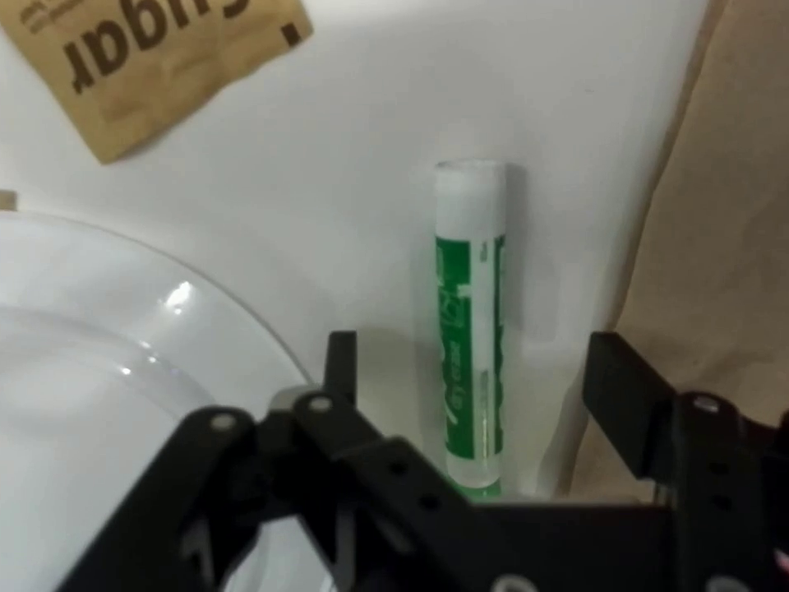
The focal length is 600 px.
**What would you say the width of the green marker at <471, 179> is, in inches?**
0.7 inches

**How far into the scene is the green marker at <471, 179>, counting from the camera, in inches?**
6.0 inches

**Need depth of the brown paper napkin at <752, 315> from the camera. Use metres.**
0.185 metres

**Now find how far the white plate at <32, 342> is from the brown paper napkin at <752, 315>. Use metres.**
0.209 metres

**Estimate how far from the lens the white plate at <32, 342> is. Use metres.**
0.161 metres

